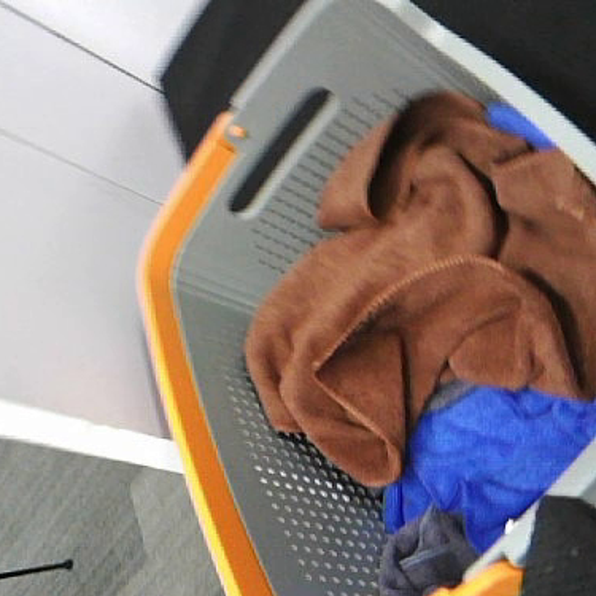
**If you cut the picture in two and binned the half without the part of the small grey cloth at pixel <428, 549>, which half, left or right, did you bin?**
Left

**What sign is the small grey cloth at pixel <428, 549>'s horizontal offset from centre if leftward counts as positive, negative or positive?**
Negative

